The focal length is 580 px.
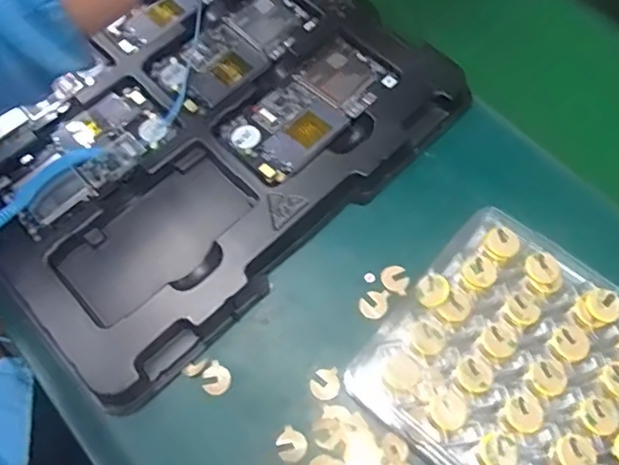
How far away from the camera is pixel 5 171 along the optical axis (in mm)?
425

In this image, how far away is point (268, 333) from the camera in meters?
0.378

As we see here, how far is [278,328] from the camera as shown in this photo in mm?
379

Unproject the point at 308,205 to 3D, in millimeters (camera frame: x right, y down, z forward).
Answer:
(-1, -18, 389)

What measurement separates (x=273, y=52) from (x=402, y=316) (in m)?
0.232

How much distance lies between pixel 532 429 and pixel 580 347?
57mm

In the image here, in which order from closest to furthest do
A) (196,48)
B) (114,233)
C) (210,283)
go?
(210,283) → (114,233) → (196,48)

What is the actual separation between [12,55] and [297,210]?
0.189m

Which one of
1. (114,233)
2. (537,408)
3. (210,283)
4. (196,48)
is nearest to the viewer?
(537,408)

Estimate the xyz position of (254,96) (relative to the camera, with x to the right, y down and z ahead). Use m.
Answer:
(-0.041, -0.102, 0.436)

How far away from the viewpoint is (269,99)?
432 millimetres

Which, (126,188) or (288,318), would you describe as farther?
(126,188)

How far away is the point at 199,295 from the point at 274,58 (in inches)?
7.77

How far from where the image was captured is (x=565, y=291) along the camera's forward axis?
1.146ft

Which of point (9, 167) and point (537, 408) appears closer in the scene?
point (537, 408)

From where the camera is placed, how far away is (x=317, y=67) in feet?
1.448

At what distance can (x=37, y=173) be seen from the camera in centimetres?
41.9

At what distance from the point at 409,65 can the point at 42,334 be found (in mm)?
320

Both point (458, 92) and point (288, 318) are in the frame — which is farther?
point (458, 92)

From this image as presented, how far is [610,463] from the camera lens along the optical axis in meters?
0.305

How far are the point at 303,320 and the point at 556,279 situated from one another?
0.516 feet

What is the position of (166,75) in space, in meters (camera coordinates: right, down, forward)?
(-0.111, -0.122, 0.453)

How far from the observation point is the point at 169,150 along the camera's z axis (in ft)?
1.400
